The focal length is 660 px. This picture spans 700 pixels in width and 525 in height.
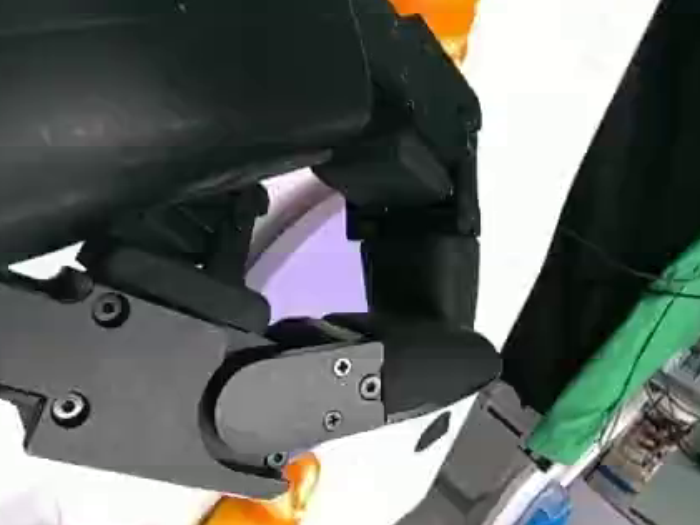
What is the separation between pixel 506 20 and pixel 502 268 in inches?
10.43

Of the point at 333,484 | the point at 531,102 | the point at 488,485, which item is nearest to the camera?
the point at 531,102

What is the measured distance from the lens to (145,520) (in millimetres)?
370

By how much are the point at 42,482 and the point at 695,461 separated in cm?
127.9

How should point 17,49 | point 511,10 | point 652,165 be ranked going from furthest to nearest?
1. point 652,165
2. point 511,10
3. point 17,49

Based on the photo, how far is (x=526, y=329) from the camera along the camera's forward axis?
90.2cm

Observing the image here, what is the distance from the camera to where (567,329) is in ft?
2.832

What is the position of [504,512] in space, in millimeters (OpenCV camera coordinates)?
(258, 419, 1054)

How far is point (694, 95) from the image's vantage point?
732mm

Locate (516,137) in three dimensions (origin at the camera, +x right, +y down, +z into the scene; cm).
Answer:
(11.2, -8.5, 44.4)

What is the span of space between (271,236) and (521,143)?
0.733 ft

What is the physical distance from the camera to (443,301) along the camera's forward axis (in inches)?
5.08

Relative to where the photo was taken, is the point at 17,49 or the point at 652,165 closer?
the point at 17,49

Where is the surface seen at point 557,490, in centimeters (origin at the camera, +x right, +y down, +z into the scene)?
(40.3, 44.5, 122.3)

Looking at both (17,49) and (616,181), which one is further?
(616,181)

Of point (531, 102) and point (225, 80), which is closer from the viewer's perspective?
point (225, 80)

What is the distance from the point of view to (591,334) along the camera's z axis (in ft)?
2.772

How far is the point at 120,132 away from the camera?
62 mm

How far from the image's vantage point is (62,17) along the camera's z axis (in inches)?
2.35

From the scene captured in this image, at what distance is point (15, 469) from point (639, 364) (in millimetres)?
790

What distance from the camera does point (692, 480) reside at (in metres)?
1.185

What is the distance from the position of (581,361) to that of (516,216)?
0.415m
